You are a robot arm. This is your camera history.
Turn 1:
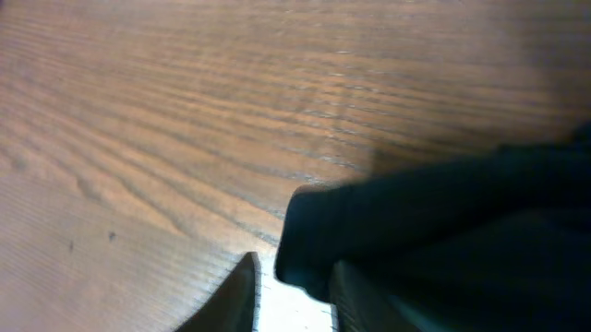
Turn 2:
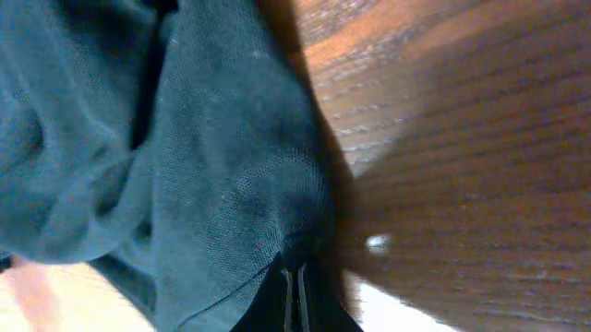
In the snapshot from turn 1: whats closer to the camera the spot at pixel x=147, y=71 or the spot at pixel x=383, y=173 the spot at pixel x=383, y=173
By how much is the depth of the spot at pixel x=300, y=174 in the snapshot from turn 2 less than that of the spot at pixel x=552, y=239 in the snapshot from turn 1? 3.4 cm
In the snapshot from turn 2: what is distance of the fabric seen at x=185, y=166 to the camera 11.1 cm
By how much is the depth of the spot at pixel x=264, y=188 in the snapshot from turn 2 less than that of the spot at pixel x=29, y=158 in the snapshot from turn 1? 14.7 cm
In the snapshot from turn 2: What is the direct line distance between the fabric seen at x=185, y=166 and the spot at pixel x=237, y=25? 5.3 cm
